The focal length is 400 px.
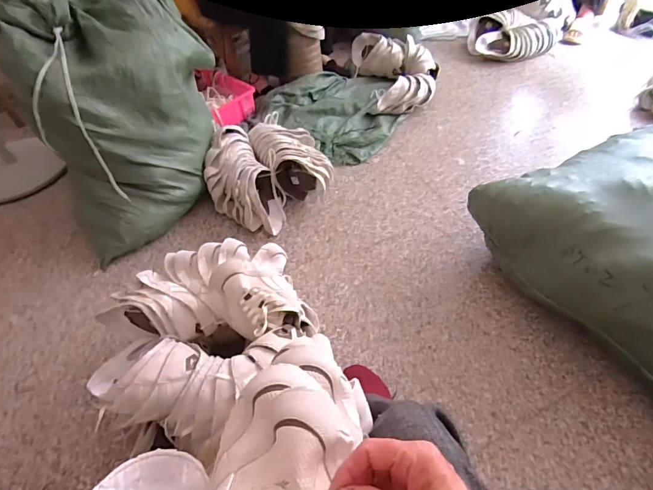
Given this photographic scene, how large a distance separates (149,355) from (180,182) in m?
0.637

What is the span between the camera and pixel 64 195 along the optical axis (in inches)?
53.19

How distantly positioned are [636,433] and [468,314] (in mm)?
427

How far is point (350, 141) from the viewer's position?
1523mm

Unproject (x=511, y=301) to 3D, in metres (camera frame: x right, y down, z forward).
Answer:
(0.504, 0.153, 1.036)

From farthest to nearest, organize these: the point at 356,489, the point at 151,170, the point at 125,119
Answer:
1. the point at 151,170
2. the point at 125,119
3. the point at 356,489

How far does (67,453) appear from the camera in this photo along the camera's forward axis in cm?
87.8

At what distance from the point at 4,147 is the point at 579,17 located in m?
2.762

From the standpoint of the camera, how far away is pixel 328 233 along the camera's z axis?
4.059 ft

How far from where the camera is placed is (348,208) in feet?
4.266

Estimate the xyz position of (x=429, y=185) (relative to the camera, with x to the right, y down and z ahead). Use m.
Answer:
(0.365, -0.208, 1.362)

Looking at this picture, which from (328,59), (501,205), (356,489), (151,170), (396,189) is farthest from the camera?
(328,59)

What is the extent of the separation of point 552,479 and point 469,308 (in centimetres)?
41.2

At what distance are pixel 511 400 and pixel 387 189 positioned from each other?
2.498 ft

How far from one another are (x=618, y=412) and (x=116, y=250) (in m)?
1.348

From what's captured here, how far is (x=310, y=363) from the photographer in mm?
419

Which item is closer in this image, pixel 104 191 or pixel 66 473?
pixel 66 473

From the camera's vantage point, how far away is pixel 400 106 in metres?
1.598

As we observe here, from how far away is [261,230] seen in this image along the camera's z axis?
124.8 centimetres

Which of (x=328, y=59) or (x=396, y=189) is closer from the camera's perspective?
(x=396, y=189)

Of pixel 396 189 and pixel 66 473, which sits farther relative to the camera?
pixel 396 189

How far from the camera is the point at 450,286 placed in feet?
3.557

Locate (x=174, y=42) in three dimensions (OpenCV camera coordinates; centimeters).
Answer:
(-39.5, -53.3, 108.1)
